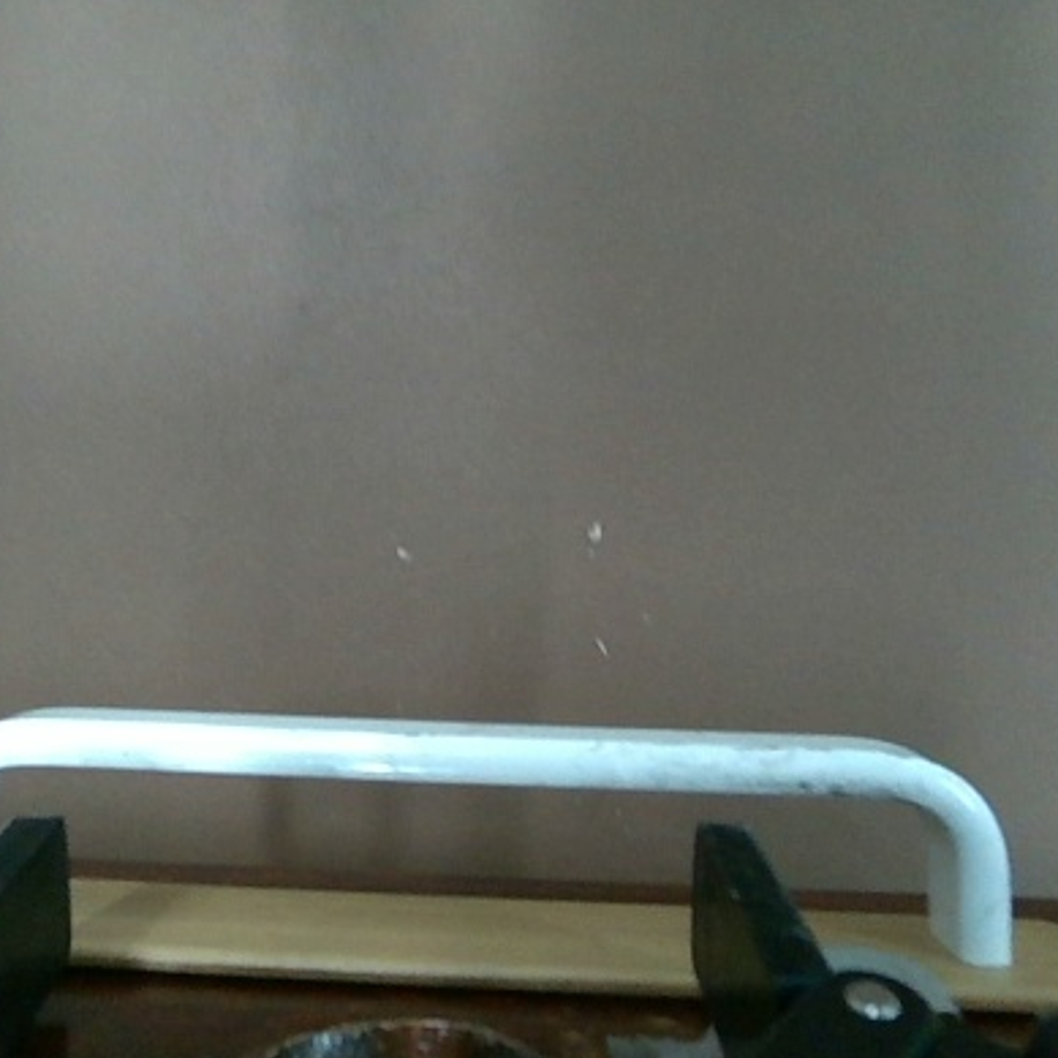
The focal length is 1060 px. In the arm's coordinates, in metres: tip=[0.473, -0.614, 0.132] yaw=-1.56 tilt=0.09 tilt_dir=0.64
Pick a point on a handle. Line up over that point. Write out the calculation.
Handle: at (50, 738)
Going straight down, the gripper lands at: (442, 688)
Offset right in the picture ≈ -0.054 m
Offset up in the picture ≈ 0.021 m (measured in the arm's xy plane; from this camera angle, the point appears below the landing spot)
Picture right, in the arm's axes = (cos(yaw), sin(yaw)) = (cos(-1.56), sin(-1.56)) = (0.011, -1.000)
Picture up, in the arm's axes = (-sin(yaw), cos(yaw)) = (1.000, 0.011)
Move = offset right × picture right + offset up × picture up = -0.054 × (0.011, -1.000) + 0.021 × (1.000, 0.011) = (0.020, 0.054) m
Goal = tip + move = (0.473, -0.614) + (0.020, 0.054) = (0.493, -0.560) m
Length of the move = √(0.020² + 0.054²) = 0.058 m
Lined up before moving (within 0.02 m)? 0.058 ≥ 0.02, so no
